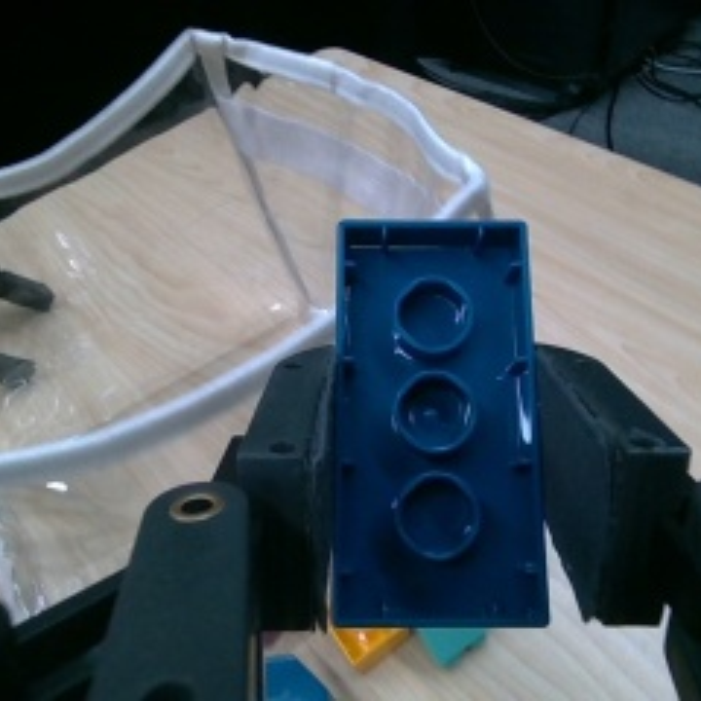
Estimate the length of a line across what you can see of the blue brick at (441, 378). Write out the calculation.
Physical span ≈ 6.5 cm
Edge pixels: (441, 223), (441, 626)
Span in the image = 626 - 223 = 403 px
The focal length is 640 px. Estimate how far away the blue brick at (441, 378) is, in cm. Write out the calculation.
Depth = focal length · physical span / span in the image = 640 · 6.5 / 403 = 10.3 cm
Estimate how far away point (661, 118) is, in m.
1.70
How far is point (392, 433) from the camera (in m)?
0.10
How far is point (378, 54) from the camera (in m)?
1.75
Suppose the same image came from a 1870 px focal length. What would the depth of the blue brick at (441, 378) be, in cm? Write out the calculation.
Depth = focal length · physical span / span in the image = 1870 · 6.5 / 403 = 30.2 cm
